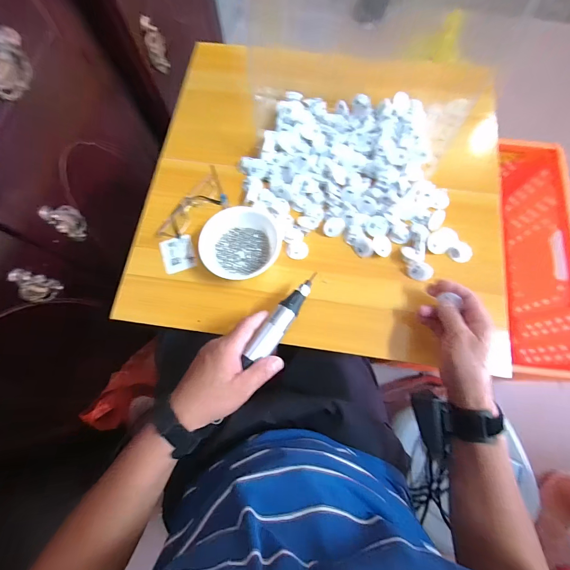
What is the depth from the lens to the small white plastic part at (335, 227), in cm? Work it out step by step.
Edge pixels: (322, 227), (345, 227)
True size parallel to the image plane ≈ 3.6 cm
Apparent size = 345 − 322 = 23 px
Focal length ≈ 300 px
Depth = focal length × true size / apparent size = 300 × 3.6 / 23 = 47.0 cm
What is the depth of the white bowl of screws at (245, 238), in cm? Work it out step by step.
Edge pixels: (197, 243), (282, 243)
True size parallel to the image plane ≈ 13.1 cm
Apparent size = 282 − 197 = 85 px
Depth = focal length × true size / apparent size = 300 × 13.1 / 85 = 46.2 cm
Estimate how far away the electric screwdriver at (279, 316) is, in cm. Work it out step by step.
Edge pixels: (315, 275), (243, 369)
True size parallel to the image plane ≈ 15.7 cm
Apparent size = √((315 − 243)² + (369 − 275)²) = 118 px
Depth = focal length × true size / apparent size = 300 × 15.7 / 118 = 39.9 cm
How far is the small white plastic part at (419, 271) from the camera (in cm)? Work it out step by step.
Edge pixels: (405, 271), (433, 271)
True size parallel to the image plane ≈ 4.3 cm
Apparent size = 433 − 405 = 28 px
Depth = focal length × true size / apparent size = 300 × 4.3 / 28 = 46.1 cm
